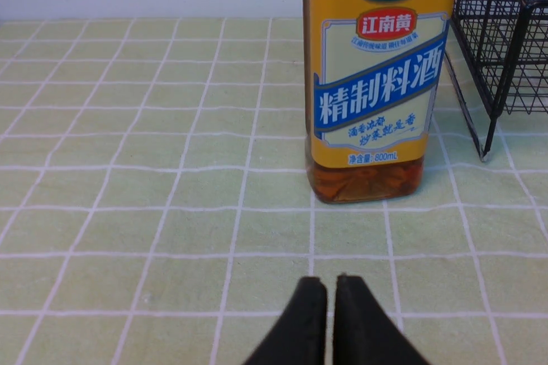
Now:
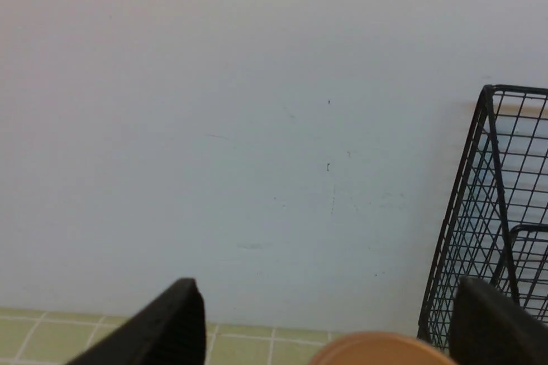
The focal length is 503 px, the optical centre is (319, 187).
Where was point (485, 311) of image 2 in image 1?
on the gripper
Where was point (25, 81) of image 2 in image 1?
out of view
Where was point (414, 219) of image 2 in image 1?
out of view
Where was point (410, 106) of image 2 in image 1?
out of view
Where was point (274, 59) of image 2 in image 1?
out of view
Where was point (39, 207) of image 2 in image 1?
out of view
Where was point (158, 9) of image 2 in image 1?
out of view
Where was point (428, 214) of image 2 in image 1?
out of view
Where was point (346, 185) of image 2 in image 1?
out of view
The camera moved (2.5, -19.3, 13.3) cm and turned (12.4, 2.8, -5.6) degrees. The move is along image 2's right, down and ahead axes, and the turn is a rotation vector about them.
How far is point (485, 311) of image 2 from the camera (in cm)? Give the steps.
Match in image 1: it moves with the camera, so can't triangulate
Depth by eye ≈ 9.8 cm
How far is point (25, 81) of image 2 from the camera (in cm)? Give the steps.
Match in image 1: out of view, so can't triangulate
Depth by eye ≈ 32.8 cm
